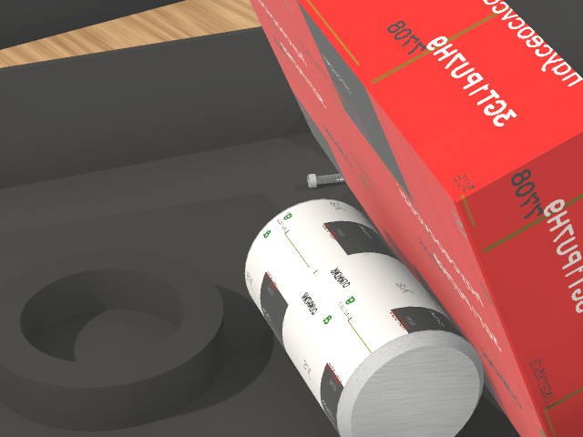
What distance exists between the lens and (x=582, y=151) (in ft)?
1.399

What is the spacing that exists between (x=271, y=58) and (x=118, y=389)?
281 millimetres

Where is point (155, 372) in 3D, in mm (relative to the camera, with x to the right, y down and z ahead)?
(-59, 67, 601)

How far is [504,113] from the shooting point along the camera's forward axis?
438 millimetres

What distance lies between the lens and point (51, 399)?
0.599m

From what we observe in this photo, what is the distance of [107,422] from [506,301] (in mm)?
220

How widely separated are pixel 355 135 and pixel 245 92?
0.836 feet

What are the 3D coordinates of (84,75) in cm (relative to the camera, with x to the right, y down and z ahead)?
(-11.6, -8.0, 77.4)

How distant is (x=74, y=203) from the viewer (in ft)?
2.543

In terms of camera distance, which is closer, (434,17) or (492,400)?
(434,17)

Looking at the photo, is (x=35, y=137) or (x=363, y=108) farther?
(x=35, y=137)

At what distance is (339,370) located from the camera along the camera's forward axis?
0.559m

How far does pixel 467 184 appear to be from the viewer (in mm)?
422

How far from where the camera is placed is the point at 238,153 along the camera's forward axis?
2.703 feet

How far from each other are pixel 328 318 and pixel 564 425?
4.57 inches

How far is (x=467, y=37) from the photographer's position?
469 mm

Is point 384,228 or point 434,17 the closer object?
point 434,17
